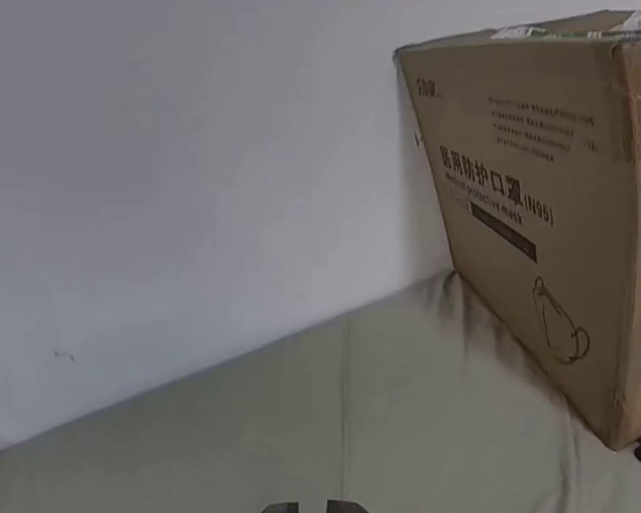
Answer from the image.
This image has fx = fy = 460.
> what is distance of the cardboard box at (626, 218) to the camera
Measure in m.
Approx. 0.379 m.
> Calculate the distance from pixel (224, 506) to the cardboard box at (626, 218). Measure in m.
Approx. 0.666 m.
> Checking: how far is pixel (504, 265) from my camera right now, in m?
Approx. 0.733 m.
